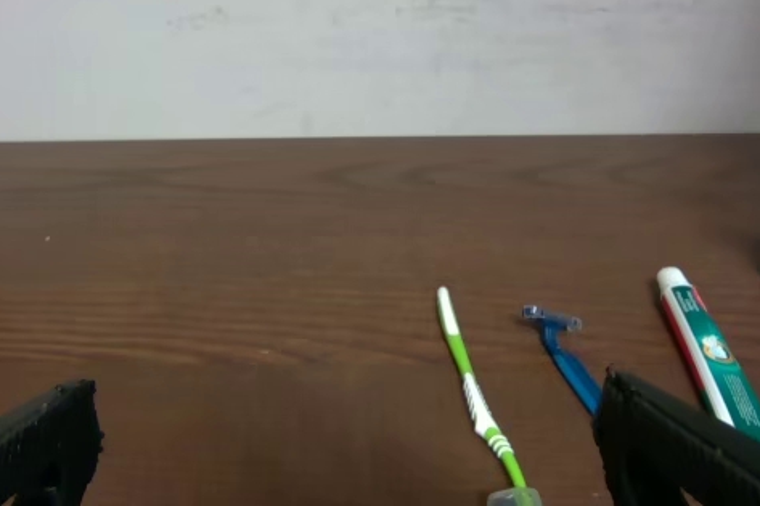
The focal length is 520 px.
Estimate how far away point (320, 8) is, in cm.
54.0
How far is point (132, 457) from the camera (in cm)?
26.9
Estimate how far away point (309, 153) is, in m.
0.585
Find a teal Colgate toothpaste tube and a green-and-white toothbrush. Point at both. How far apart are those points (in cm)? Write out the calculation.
Teal Colgate toothpaste tube: at (735, 403), depth ≈ 27.0 cm
Green-and-white toothbrush: at (458, 352), depth ≈ 31.4 cm
Difference in the image plane ≈ 13.6 cm
Depth difference = 31.4 - 27.0 = 4.4 cm
Total distance = sqrt(difference in the image plane^2 + depth difference^2) = sqrt(13.6^2 + 4.4^2) = 14.3 cm
